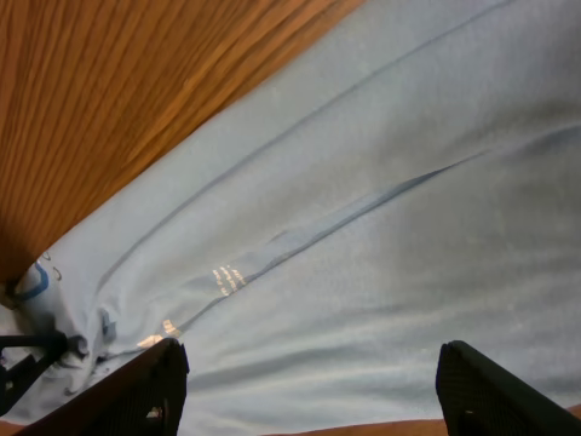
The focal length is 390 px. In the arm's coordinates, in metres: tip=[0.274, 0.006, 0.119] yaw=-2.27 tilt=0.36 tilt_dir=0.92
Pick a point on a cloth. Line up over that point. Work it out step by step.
Cloth: at (437, 194)
Where the gripper would land: (400, 184)
Error right in the image ≈ 0.019 m
Error up in the image ≈ -0.002 m
Image right, in the arm's axes = (cos(yaw), sin(yaw)) = (cos(-2.27), sin(-2.27)) = (-0.644, -0.765)
Image up, in the arm's axes = (-sin(yaw), cos(yaw)) = (0.765, -0.644)
Move = error right × image right + error up × image up = 0.019 × (-0.644, -0.765) + (-0.002) × (0.765, -0.644) = (-0.014, -0.013) m
Goal = tip + move = (0.274, 0.006) + (-0.014, -0.013) = (0.260, -0.007) m
Distance to move = √((-0.014)² + (-0.013)²) = 0.019 m
Lined up to begin with (within 0.02 m)? 0.019 < 0.02, so yes
